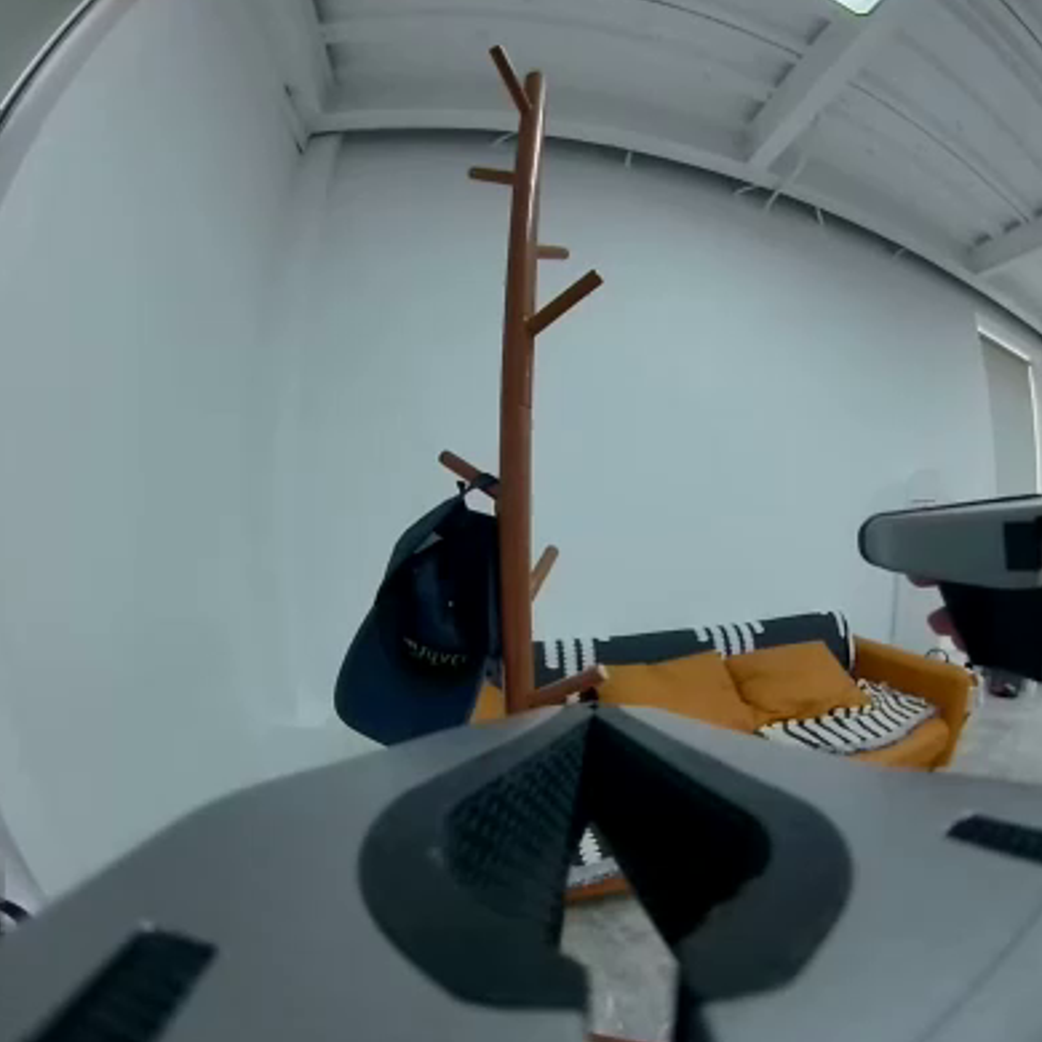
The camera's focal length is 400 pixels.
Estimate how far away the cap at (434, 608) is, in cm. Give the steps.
Physical size ≈ 13.0 cm
Endpoints: (379, 584), (499, 638)
Size in the image = √((499 − 379)² + (638 − 584)²) = 132 px
Depth = focal length × physical size / size in the image = 400 × 13.0 / 132 = 39.4 cm
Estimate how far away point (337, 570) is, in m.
1.116
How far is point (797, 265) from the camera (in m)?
1.488
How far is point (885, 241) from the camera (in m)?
1.619
